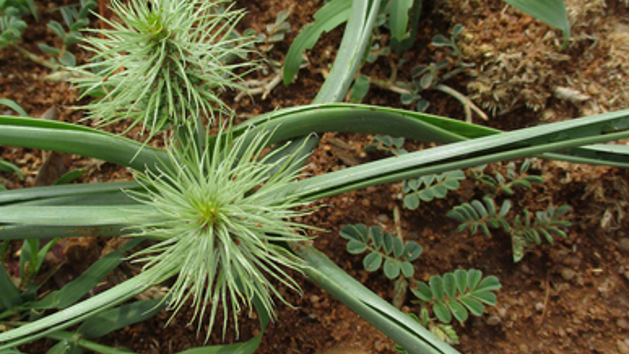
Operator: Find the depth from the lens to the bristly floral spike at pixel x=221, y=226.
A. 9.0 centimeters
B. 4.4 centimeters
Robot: A
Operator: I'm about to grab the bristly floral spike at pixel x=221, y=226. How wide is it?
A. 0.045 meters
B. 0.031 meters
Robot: B
